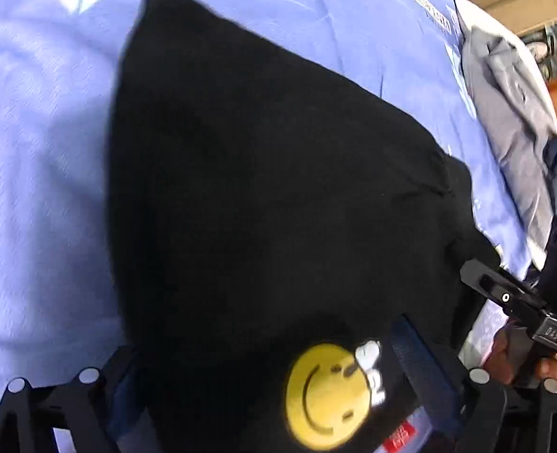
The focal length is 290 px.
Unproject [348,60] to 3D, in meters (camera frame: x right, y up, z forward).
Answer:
(0.060, 0.144, 0.218)

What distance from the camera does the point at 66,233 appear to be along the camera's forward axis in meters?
0.095

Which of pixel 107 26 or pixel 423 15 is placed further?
pixel 423 15

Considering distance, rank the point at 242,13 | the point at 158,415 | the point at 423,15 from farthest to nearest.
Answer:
1. the point at 423,15
2. the point at 242,13
3. the point at 158,415

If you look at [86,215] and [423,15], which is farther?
[423,15]

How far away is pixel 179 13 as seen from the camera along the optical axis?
12.0 centimetres

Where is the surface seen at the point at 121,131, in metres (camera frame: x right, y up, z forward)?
(-0.067, 0.041, 0.106)

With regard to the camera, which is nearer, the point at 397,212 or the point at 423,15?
the point at 397,212

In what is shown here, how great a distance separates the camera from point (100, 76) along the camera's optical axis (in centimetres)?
10.1

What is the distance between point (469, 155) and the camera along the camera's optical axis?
1.198 feet

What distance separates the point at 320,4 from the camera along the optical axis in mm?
209

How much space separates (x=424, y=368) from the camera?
80 mm

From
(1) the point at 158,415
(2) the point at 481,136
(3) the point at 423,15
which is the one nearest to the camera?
(1) the point at 158,415

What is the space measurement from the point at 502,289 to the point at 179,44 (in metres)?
0.245

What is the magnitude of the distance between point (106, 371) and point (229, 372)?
0.055 metres

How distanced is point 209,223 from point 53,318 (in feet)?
0.259

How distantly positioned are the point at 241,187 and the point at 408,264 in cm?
11.7

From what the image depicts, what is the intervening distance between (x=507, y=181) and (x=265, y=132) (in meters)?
0.605

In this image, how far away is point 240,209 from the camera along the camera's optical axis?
0.418 ft

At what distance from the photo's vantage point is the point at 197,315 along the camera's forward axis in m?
0.112

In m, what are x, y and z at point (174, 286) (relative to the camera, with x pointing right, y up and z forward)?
(-0.042, -0.024, 0.111)

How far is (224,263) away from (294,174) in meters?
0.057

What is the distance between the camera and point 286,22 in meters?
0.184
